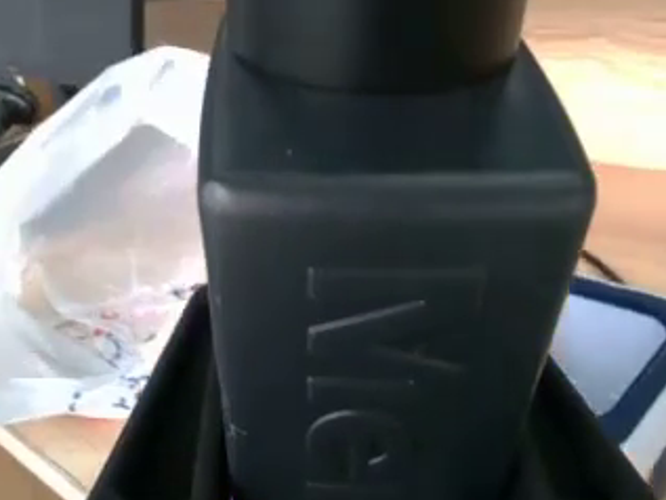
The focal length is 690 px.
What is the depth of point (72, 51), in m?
0.66
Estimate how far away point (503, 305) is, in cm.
6.1
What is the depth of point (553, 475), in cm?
8.4
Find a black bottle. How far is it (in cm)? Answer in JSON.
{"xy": [396, 192], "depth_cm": 5.5}
